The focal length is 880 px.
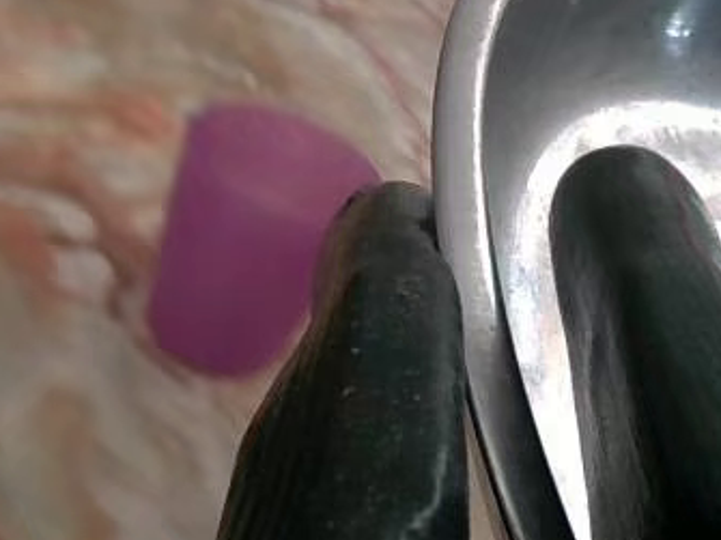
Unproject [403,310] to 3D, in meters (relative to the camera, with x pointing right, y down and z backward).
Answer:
(0.004, 0.003, -0.072)

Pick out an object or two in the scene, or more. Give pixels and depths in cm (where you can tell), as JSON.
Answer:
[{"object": "plate", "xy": [696, 136], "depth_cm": 17.5}, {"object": "purple cup", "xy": [248, 237]}]

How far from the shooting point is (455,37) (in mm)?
106

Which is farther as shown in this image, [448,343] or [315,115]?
[315,115]

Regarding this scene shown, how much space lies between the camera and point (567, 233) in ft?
0.30

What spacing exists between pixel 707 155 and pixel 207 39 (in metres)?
0.46

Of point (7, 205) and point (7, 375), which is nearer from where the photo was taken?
point (7, 375)

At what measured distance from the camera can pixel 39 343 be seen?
316mm

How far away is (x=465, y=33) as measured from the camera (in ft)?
0.35

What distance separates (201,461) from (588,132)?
197 mm

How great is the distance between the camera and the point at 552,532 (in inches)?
2.91

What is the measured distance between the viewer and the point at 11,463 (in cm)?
27.5

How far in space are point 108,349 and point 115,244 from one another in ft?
0.20

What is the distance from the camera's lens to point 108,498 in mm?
280

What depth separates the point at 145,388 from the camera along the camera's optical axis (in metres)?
0.32

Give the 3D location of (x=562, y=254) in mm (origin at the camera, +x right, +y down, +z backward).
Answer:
(22, -2, -95)

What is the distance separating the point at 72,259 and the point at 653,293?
0.32 meters

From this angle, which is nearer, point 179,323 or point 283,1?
point 179,323
